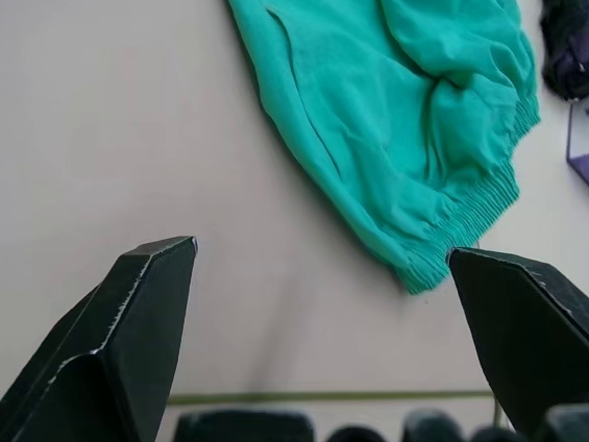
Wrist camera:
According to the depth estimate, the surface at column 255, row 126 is 0.216 m from the camera.
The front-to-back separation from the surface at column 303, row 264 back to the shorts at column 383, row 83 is 0.057 m.
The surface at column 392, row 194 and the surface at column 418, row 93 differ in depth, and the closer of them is the surface at column 392, row 194.
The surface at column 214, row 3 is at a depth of 0.215 m.
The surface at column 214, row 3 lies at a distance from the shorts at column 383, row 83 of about 0.117 m.
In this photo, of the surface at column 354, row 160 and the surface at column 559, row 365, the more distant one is the surface at column 354, row 160.
